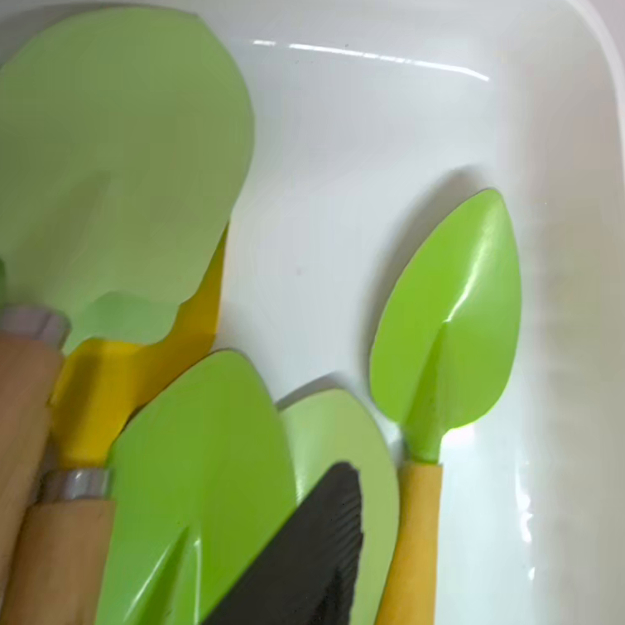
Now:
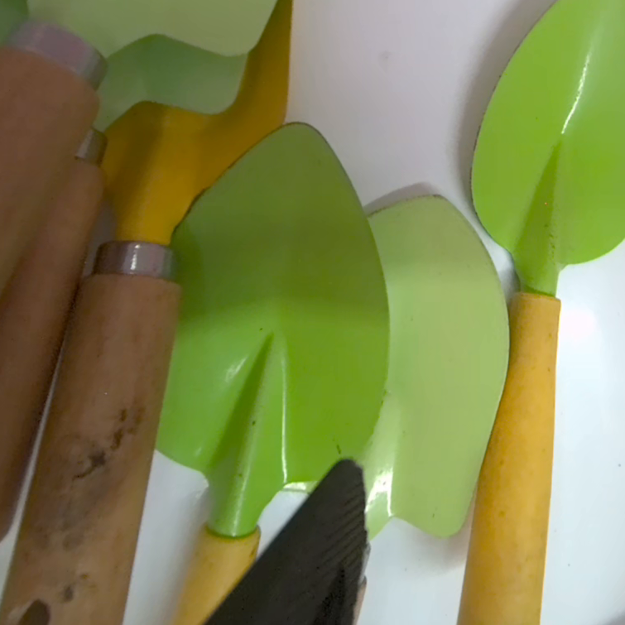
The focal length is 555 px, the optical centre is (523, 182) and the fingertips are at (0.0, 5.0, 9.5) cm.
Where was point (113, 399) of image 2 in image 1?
[58, 617]
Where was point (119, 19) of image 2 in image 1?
[83, 285]
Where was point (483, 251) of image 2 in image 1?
[377, 430]
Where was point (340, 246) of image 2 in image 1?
[254, 445]
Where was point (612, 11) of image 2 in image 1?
[485, 227]
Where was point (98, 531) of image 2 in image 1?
out of view
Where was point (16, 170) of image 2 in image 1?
[2, 439]
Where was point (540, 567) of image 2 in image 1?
out of view
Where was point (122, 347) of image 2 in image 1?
[66, 569]
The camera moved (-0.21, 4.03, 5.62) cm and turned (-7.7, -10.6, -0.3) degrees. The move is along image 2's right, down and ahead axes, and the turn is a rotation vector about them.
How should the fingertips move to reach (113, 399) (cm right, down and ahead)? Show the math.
Same point in image 1: (58, 617)
Lens distortion: small
Corrected for the turn = (58, 617) rotated by (7.7, 10.6, 0.3) degrees = (237, 465)
Disparity in x = 237 − 113 = 124 px
Pixels from centre = 237 − 523 = -286 px
Depth = (focal length × move right − pixels from centre × move ahead) / disparity = (555 × (-0.21) − (-286) × 5.62) / 124 = (-116.55 − (-1607.32)) / 124 = 1490.77 / 124 = 12.0 cm
Right of the camera ≈ -8.9 cm
Down from the camera ≈ 4.4 cm
From the fingertips = (right, down, depth) − fingertips = (-8.9, 4.4, 12.0) − (0.0, 5.0, 9.5) = (-8.9, -0.6, 2.5) cm
Would closing now pinch that exact spot? no
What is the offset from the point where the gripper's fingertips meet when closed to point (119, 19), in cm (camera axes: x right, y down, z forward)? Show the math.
Same point in image 1: (83, 285)
Lens distortion: small, but non-square pixels can throw off triangulation
Estimated depth ≈ 13.1 cm
Right of the camera ≈ -9.6 cm
Down from the camera ≈ -3.6 cm
From the fingertips = (right, down, depth) − fingertips = (-9.6, -3.6, 13.1) − (0.0, 5.0, 9.5) = (-9.6, -8.6, 3.6) cm
Would closing now pinch that exact spot? no
